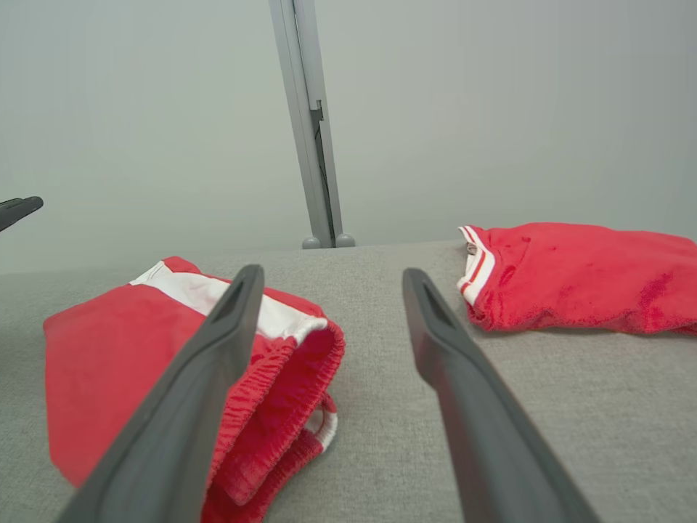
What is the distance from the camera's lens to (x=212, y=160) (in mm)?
674

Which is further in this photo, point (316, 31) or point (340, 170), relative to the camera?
point (340, 170)

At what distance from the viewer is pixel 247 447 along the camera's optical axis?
16.0 cm

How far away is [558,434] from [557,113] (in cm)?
57.1

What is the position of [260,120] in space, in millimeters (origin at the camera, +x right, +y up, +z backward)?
(-158, 255, -630)

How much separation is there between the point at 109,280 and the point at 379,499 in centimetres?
40.8

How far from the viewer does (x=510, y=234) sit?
360mm

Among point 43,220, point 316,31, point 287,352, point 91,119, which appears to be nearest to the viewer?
point 287,352

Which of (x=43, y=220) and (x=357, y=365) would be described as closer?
(x=357, y=365)

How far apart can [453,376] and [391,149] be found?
615mm

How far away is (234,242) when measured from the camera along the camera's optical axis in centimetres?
76.0

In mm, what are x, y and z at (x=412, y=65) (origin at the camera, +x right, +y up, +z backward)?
(104, 318, -572)

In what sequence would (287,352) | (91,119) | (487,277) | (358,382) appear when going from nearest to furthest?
(287,352)
(358,382)
(487,277)
(91,119)

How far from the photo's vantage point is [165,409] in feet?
0.204

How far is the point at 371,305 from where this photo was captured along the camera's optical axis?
31.3 cm

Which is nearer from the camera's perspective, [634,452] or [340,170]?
[634,452]

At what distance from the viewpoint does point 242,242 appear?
0.758 metres

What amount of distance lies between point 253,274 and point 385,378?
16.6cm

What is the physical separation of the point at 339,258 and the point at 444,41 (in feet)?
1.325

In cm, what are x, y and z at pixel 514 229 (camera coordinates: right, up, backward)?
(17.0, 3.3, -36.9)

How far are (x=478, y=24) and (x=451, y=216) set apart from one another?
12.48 inches

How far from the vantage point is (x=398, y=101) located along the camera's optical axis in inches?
23.66

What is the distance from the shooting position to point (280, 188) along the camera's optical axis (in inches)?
27.24
